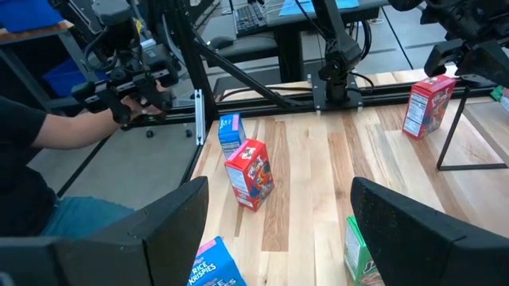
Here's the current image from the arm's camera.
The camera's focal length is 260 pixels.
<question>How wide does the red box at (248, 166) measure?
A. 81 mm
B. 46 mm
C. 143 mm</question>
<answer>A. 81 mm</answer>
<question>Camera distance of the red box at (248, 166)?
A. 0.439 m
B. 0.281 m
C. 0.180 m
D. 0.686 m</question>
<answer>A. 0.439 m</answer>
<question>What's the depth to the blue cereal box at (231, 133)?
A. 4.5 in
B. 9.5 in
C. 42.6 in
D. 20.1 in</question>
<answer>D. 20.1 in</answer>
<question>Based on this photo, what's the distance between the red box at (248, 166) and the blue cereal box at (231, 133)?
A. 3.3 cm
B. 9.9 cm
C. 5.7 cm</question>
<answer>B. 9.9 cm</answer>
